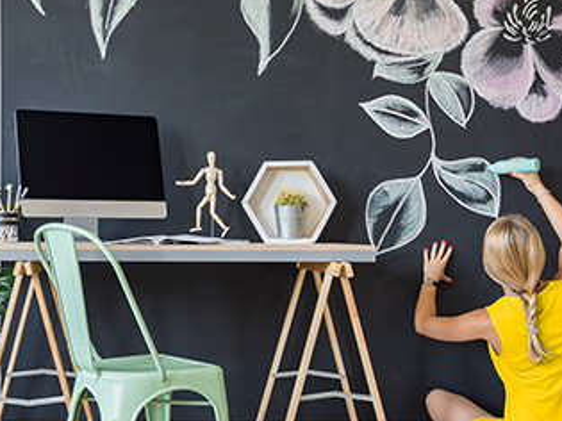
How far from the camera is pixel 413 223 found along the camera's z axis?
266 centimetres

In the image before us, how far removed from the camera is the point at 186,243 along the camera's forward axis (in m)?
2.16

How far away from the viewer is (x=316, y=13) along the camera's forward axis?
103 inches

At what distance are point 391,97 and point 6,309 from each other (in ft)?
5.14

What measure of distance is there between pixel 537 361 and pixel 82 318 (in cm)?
128

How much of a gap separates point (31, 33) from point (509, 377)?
1.94 meters

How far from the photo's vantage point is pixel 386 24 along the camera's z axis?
265cm

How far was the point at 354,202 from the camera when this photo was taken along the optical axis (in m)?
2.63

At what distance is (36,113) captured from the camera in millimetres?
2214

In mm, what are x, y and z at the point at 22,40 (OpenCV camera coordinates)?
(-937, -625, 2414)

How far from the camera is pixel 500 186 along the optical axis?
2.71 metres

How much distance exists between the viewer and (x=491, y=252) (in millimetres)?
2184

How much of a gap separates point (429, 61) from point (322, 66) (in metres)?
0.38

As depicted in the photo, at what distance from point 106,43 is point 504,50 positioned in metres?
1.42

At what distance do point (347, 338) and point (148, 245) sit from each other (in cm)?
92

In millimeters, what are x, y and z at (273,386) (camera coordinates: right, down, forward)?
(-35, 637, 2573)

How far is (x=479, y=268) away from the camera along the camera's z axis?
2.71m

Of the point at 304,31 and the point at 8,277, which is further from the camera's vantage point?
the point at 304,31

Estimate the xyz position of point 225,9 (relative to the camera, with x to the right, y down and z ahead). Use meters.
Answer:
(-0.21, -0.73, 2.56)

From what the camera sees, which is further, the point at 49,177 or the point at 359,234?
the point at 359,234

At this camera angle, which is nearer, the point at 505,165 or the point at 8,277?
the point at 8,277
